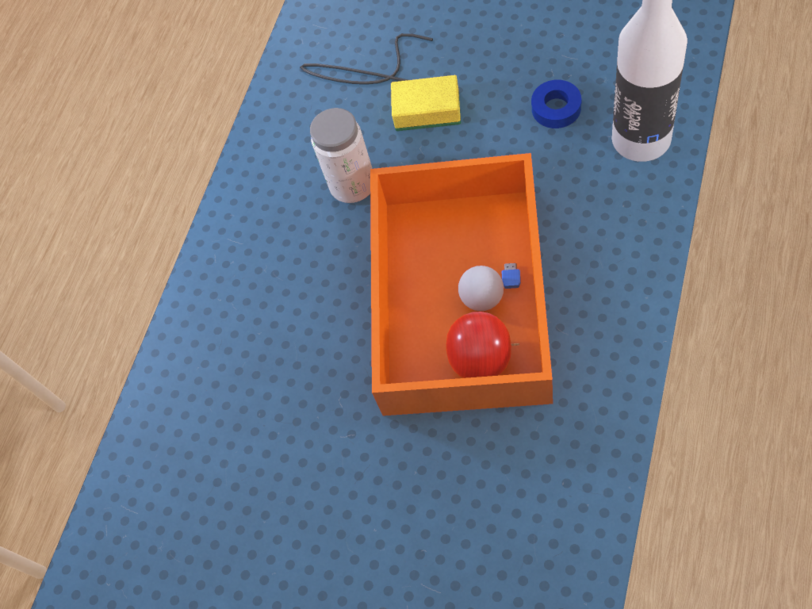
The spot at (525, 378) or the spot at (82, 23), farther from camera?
spot at (82, 23)

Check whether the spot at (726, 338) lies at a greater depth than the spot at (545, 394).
Yes

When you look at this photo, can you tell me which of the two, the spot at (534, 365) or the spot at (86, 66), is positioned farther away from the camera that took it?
spot at (86, 66)

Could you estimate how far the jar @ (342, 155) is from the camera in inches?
48.1

